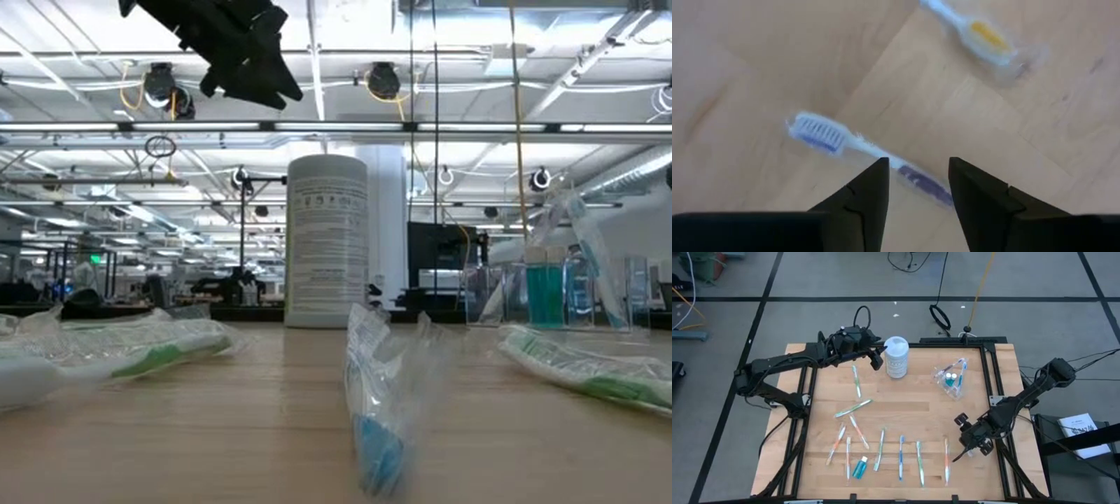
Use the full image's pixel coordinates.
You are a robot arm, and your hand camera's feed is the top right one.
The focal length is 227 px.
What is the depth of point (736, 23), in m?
0.132
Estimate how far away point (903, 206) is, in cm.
14.3
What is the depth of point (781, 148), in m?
0.139
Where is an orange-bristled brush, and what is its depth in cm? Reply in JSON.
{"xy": [976, 31], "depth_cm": 13.3}
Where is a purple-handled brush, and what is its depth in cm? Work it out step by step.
Position in the image: (861, 149)
Edges: (793, 120), (946, 187)
Span in pixels = sqrt((946 - 793)^2 + (187 - 120)^2) = 167 px
Actual span ≈ 10.3 cm
Depth = focal length * actual span / span in pixels = 227 * 10.3 / 167 = 14.0 cm
